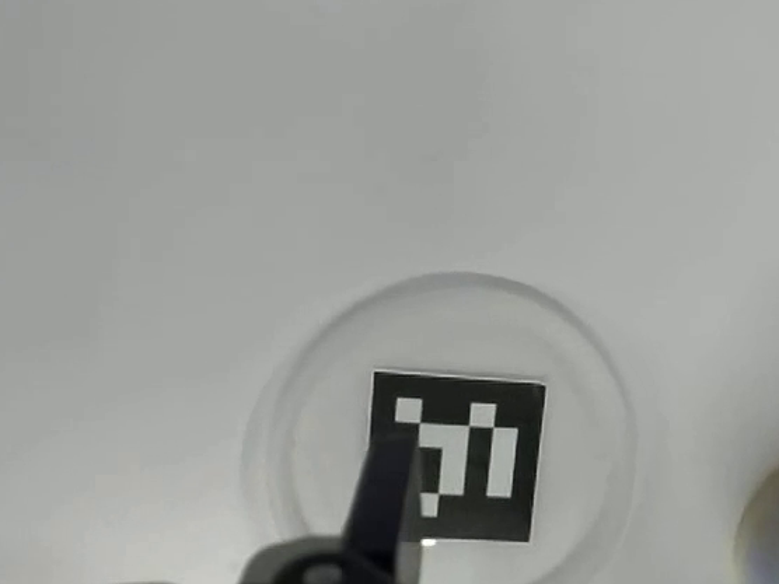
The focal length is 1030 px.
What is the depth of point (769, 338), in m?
0.339
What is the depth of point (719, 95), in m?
0.318
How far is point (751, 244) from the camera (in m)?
0.330
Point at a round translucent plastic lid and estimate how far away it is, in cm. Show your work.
Location: (451, 355)
Edges: (287, 364), (628, 509)
Size in pixels = sqrt((628 - 287)**2 + (509 - 364)**2) = 371 px
Actual size ~ 12.3 cm
Depth = focal length * actual size / size in pixels = 1030 * 12.3 / 371 = 34.1 cm
